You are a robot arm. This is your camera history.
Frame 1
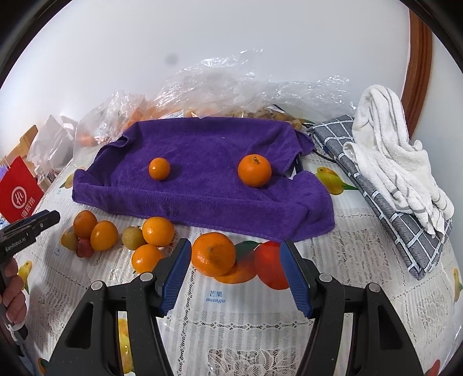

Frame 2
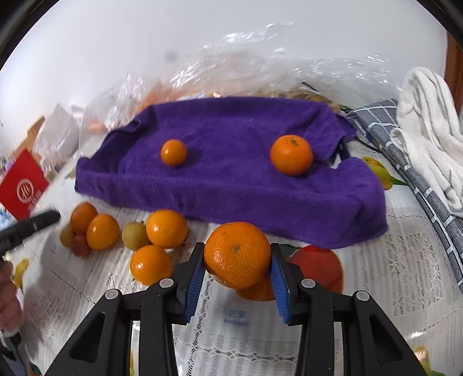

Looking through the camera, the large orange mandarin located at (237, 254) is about 9.4cm away.
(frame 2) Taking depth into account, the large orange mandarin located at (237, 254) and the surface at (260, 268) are 1.6cm apart.
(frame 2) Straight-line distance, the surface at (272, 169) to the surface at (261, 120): 11.6cm.
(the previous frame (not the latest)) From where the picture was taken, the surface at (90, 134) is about 32.6cm away.
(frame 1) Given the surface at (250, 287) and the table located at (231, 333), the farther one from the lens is the surface at (250, 287).
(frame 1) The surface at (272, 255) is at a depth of 17.0cm.
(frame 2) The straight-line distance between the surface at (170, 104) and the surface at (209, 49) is 14.5cm.
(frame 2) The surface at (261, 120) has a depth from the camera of 27.3cm.
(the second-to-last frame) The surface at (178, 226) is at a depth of 19.5cm.
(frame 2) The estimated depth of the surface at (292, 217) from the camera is 13.2cm.
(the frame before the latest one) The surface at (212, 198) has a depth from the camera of 17.4cm.
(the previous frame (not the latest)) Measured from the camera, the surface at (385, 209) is 17.5cm away.
